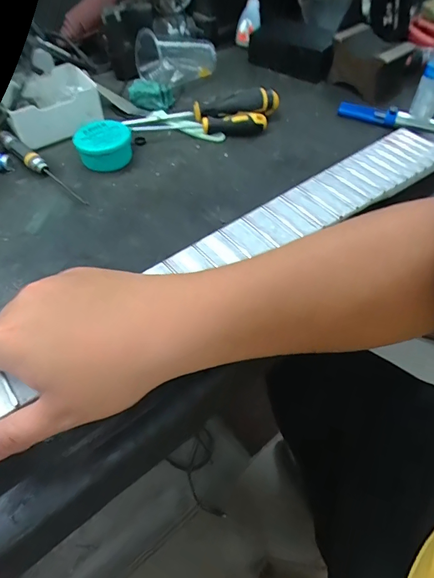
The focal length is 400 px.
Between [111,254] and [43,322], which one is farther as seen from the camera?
[111,254]

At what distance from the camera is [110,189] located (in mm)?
440

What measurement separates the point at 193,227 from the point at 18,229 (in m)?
0.18

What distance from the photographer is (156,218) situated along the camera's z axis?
40.8cm

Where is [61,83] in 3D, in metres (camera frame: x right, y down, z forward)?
(-0.202, -0.266, 0.512)

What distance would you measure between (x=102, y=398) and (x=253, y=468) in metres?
0.85

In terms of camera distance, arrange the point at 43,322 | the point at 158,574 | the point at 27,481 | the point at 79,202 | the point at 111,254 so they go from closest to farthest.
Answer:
the point at 43,322 < the point at 27,481 < the point at 111,254 < the point at 79,202 < the point at 158,574

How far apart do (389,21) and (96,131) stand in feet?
1.70

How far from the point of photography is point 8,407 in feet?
0.82

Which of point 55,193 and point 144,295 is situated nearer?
point 144,295

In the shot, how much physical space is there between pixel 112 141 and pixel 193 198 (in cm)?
11.6

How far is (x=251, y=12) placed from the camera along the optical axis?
0.63 metres

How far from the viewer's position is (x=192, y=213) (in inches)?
16.35

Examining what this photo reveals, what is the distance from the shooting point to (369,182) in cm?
39.2

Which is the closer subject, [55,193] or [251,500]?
[55,193]

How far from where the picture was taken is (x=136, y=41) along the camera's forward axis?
551 mm

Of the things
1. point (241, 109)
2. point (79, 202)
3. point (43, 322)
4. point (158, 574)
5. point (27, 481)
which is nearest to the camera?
point (43, 322)

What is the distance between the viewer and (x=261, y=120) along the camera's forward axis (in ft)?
1.61

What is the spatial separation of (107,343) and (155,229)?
0.633 feet

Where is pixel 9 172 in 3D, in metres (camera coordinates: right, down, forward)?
(-0.241, -0.136, 0.460)

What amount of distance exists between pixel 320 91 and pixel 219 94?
0.474 ft

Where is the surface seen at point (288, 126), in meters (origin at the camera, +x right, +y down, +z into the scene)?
(0.091, -0.209, 0.507)
